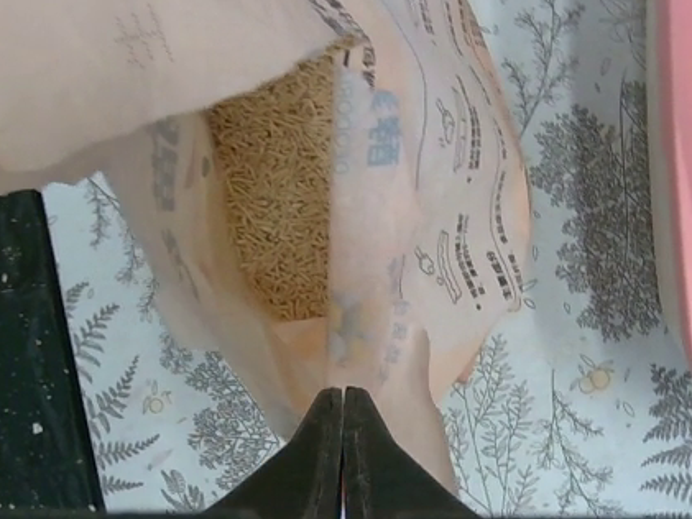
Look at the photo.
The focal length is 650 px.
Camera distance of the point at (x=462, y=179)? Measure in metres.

Somewhere near 0.210m.

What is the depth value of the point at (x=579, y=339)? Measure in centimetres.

It's 32.9cm away.

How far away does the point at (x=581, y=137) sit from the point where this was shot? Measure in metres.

Close to 0.333m.

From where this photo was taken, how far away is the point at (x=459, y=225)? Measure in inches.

I'd estimate 8.4in.

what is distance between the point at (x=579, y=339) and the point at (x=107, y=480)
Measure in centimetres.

The distance is about 25.9cm.

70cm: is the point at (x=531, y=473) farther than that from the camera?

No.

